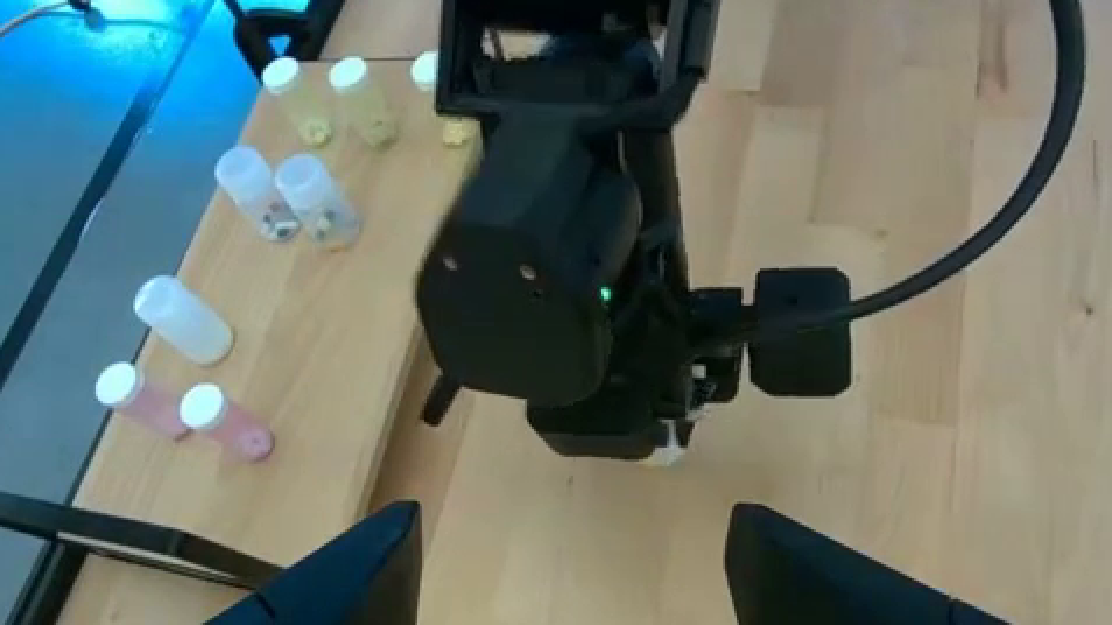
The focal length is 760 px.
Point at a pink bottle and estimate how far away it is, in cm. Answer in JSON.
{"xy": [143, 402], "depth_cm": 44.6}
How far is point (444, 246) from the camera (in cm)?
21.6
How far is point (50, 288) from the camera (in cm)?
193.3
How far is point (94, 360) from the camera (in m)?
1.794
